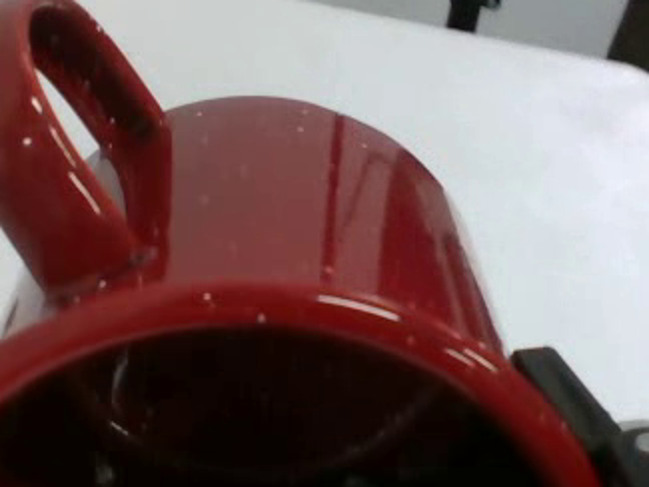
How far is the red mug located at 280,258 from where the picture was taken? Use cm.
13.6
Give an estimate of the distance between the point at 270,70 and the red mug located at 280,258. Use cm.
47.2
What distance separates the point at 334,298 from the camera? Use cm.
12.9
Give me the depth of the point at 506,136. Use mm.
593
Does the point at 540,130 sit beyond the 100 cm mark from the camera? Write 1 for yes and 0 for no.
0
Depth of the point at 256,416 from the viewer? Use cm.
21.7
